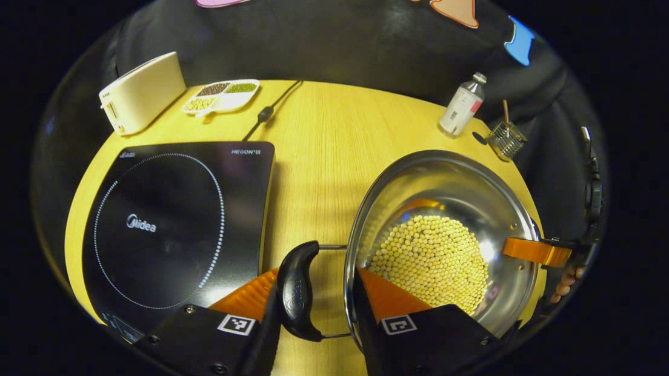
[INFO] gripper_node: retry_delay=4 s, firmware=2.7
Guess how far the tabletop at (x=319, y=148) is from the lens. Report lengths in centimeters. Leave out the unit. 27.7
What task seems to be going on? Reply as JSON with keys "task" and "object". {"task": "gripping or moving cookware", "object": "metal pot"}
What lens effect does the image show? Wide fisheye distortion with dark corners.
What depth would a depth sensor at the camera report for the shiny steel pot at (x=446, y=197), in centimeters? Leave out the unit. 20.6
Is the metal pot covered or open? The metal pot is open, with no lid on it.
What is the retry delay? The retry delay is 4 s.
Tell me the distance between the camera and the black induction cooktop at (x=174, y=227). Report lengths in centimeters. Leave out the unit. 12.6
